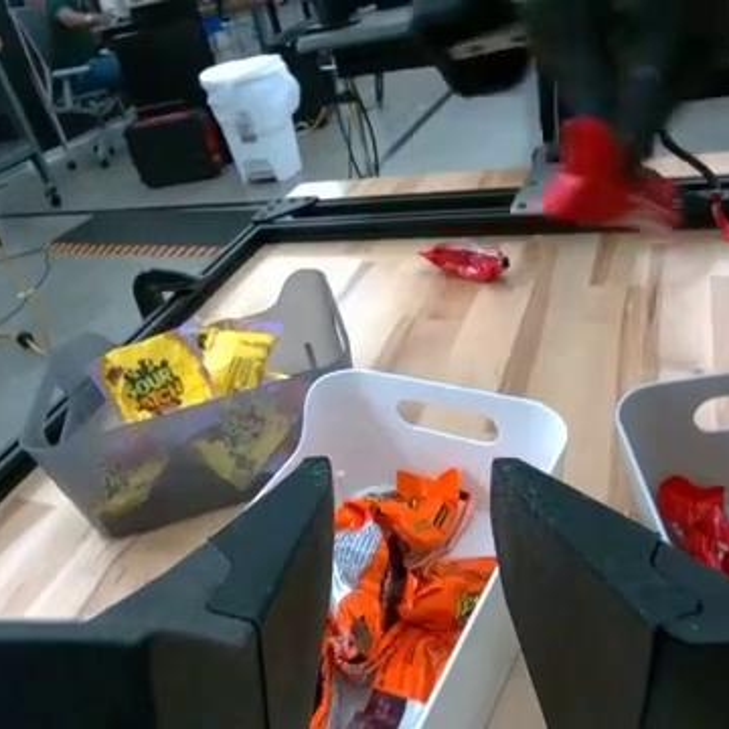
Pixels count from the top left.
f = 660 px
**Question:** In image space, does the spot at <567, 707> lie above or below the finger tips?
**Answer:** below

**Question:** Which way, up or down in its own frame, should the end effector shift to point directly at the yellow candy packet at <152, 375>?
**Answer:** down

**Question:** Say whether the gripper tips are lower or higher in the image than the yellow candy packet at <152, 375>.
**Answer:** lower

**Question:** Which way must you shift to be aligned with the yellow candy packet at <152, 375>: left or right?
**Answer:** left

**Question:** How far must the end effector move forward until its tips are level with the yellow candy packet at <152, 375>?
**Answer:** ~0.30 metres

